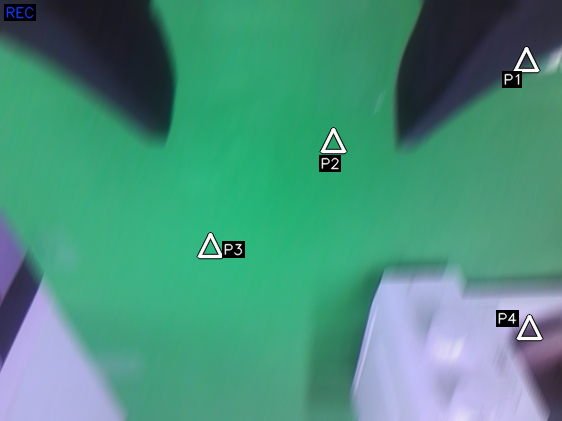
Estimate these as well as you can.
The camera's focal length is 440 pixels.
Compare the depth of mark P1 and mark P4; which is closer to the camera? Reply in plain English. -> Mark P1, by the look of it.
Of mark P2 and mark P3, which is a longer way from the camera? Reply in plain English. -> That would be mark P3.
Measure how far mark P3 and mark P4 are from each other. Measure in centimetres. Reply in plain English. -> I'd say 41.2 cm.
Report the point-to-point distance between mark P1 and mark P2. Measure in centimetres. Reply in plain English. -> I get 34.7 cm.
